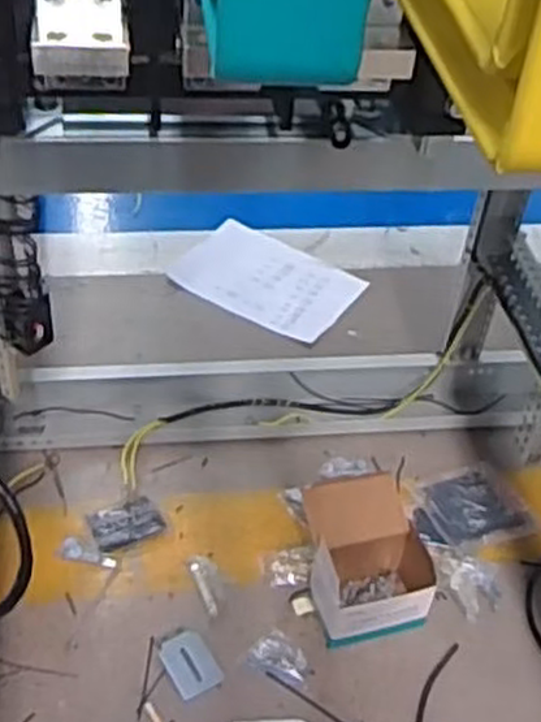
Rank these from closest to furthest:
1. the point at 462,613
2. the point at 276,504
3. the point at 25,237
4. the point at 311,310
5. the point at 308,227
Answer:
the point at 25,237, the point at 462,613, the point at 276,504, the point at 311,310, the point at 308,227

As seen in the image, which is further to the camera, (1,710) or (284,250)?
(284,250)

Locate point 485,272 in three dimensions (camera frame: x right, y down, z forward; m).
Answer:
(0.289, -0.118, 1.250)

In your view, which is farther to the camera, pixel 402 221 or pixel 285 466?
pixel 402 221

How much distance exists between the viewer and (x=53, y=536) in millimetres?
1180

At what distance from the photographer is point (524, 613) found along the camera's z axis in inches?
45.31

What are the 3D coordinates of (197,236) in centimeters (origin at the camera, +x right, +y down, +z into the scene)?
(-13.1, -22.1, 167.8)

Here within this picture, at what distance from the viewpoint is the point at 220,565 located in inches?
46.29

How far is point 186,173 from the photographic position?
78.2 centimetres

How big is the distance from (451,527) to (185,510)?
360mm

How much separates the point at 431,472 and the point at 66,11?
0.87 meters

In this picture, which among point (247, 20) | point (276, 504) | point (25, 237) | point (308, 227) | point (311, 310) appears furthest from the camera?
point (308, 227)

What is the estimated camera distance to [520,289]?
1200 mm

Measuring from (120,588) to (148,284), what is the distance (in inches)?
23.34

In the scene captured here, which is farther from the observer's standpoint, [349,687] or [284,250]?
[284,250]

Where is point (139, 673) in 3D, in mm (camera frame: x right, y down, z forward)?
(-152, 363, 1053)

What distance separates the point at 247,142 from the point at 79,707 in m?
0.65

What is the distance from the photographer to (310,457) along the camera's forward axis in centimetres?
132.7

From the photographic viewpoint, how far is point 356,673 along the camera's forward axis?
1.08m

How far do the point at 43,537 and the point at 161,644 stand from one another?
0.709 feet

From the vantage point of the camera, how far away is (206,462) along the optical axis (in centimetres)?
130.3

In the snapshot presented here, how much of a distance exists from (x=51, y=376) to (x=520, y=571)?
0.70 m

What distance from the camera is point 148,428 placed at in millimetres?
1298
